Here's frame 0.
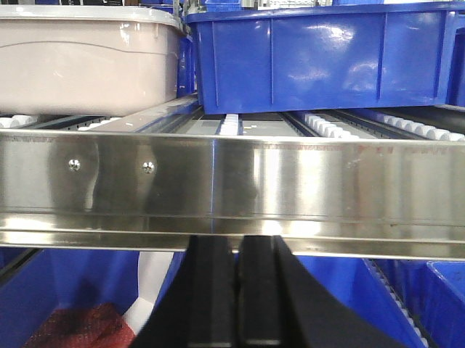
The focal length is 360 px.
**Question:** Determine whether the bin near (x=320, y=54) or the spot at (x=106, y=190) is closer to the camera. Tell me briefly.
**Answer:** The spot at (x=106, y=190) is nearer.

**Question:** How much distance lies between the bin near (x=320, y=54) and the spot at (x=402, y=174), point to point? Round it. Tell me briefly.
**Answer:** Around 41 cm, point to point.

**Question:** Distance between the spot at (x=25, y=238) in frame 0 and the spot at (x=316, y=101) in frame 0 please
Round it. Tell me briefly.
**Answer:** Approximately 51 cm.

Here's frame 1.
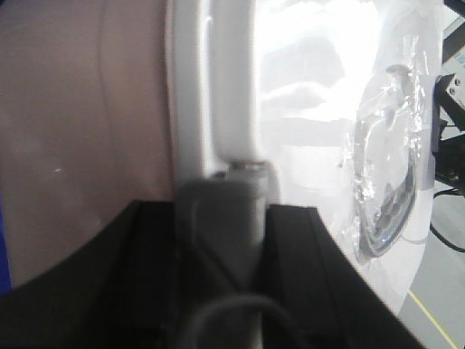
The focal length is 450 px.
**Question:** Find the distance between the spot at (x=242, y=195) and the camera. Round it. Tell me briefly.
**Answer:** Approximately 10 cm.

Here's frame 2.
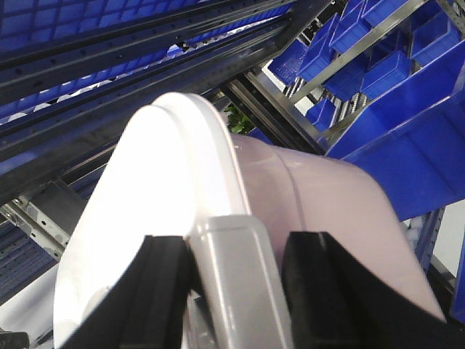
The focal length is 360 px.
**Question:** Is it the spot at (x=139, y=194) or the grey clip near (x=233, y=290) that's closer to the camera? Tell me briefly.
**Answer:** The nearer one is the grey clip near (x=233, y=290).

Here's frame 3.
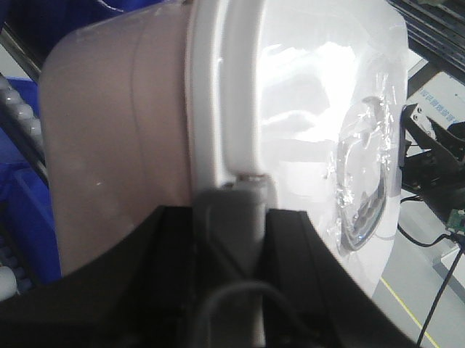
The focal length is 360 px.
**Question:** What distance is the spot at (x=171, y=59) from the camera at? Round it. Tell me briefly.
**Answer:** 11 cm or so.

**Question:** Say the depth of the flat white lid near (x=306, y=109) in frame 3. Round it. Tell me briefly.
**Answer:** I'd say 14 cm.

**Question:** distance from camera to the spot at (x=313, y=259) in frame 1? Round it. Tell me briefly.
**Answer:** The depth is 9 cm.

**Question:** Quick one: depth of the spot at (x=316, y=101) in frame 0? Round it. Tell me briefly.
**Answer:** Depth: 65 cm.

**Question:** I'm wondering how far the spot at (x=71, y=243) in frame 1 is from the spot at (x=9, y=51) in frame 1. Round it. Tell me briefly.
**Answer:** Estimated: 6 cm.

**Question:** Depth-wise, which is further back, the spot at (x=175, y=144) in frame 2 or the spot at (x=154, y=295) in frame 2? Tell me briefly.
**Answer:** The farther one is the spot at (x=175, y=144) in frame 2.

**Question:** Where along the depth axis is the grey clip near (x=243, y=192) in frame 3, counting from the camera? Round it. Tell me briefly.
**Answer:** Approximately 10 cm.

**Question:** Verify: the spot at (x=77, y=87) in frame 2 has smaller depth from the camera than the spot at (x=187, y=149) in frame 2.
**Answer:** no

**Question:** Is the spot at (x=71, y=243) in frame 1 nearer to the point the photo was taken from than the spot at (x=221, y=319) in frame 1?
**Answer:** no

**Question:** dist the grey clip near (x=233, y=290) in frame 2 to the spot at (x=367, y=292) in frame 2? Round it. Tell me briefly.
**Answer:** That's roughly 3 cm.

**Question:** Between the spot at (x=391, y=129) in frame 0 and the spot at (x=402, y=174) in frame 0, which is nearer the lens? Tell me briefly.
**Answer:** Going with the spot at (x=402, y=174) in frame 0.

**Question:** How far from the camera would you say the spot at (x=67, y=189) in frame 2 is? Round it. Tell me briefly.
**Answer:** That's 58 cm.

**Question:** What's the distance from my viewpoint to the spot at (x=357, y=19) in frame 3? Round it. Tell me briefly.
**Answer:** 16 cm, roughly.

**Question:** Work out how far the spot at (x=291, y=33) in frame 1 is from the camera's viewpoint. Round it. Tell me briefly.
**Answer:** Close to 12 cm.

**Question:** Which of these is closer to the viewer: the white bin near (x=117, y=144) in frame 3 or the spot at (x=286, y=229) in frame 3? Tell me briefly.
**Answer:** The spot at (x=286, y=229) in frame 3 is closer.

